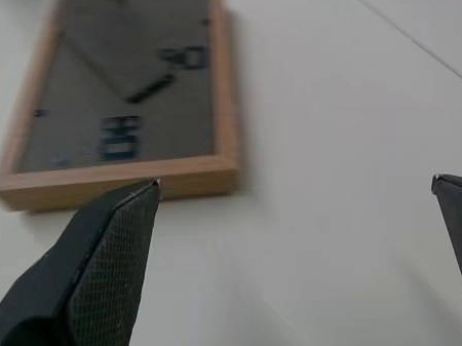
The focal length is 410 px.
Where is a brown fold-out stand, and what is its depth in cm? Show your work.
Pixel: (105, 121)
Edges: (19, 100), (232, 84)
Size in the image = √((232 − 19)² + (100 − 84)²) = 214 px
Physical size ≈ 11.2 cm
Depth = focal length × physical size ÷ size in the image = 410 × 11.2 ÷ 214 = 21.5 cm
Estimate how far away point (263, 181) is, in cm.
20.7
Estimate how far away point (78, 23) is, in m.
0.25
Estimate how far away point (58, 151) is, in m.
0.19
